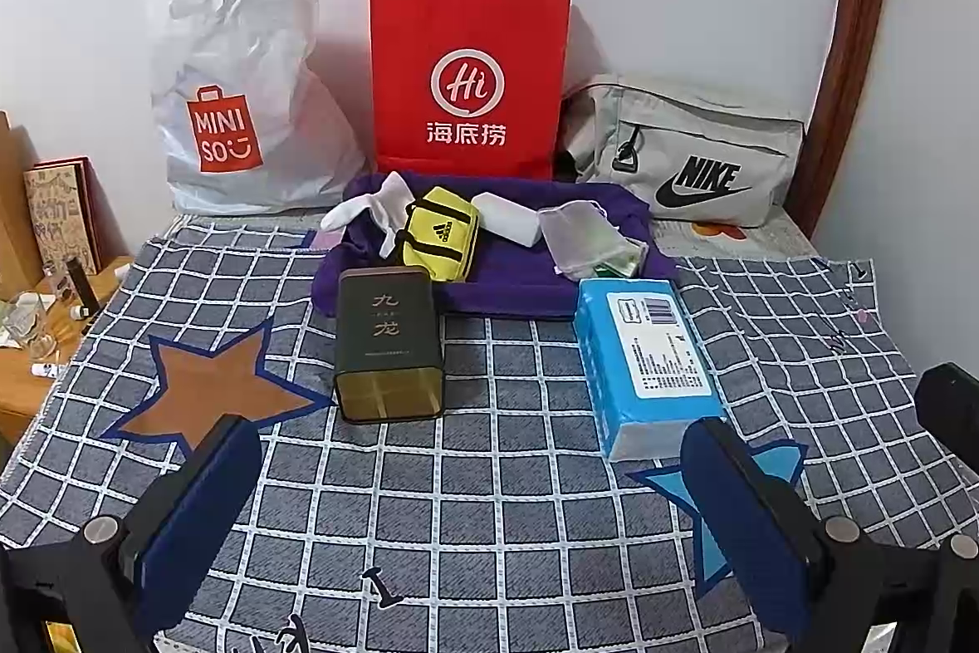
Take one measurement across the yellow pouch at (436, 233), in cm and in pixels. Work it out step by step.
Real span ≈ 7.3 cm
Edge pixels: (405, 224), (474, 245)
Span in the image = √((474 - 405)² + (245 - 224)²) = 72 px
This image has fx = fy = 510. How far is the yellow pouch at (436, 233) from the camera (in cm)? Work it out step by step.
Distance = focal length · real span / span in the image = 510 · 7.3 / 72 = 51.7 cm
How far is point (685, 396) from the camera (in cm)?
34.6
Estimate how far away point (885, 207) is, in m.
0.592
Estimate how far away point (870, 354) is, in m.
0.451
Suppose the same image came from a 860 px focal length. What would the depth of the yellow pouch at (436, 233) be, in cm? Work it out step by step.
Distance = focal length · real span / span in the image = 860 · 7.3 / 72 = 87.2 cm
